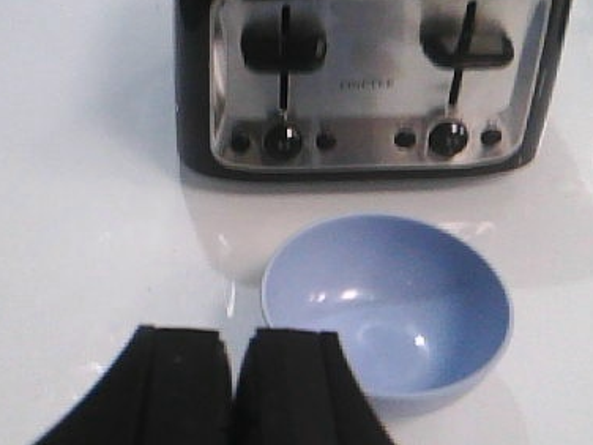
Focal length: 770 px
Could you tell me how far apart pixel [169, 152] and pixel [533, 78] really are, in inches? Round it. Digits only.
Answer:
11
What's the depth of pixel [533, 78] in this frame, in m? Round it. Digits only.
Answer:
0.52
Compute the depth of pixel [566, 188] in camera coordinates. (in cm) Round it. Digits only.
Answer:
58
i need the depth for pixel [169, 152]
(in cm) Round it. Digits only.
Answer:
60
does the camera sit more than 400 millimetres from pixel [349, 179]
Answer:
Yes.
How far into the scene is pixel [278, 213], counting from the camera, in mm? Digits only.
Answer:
552
